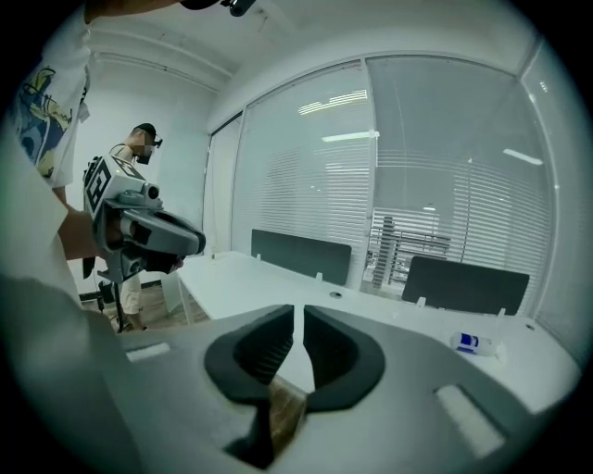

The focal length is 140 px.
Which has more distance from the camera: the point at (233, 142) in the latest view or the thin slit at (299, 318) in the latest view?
the point at (233, 142) in the latest view
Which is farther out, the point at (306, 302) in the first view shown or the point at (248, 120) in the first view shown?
the point at (248, 120) in the first view shown
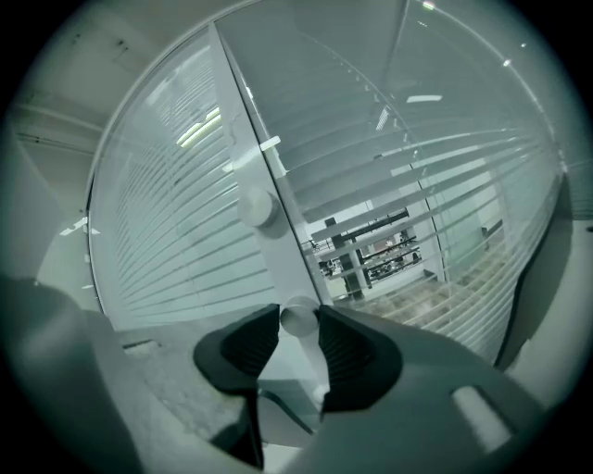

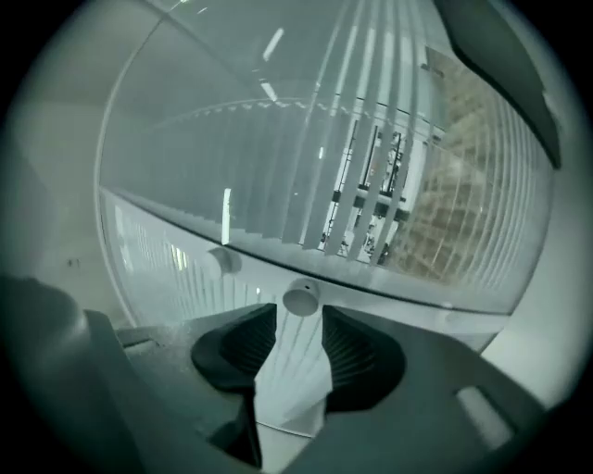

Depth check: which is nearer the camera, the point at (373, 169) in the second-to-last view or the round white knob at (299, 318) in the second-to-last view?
the round white knob at (299, 318) in the second-to-last view
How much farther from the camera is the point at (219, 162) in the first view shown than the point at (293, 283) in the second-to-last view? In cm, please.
142.0 centimeters
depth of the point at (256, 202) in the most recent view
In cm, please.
14.3 centimeters
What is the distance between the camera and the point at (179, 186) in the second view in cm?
18.6 centimeters
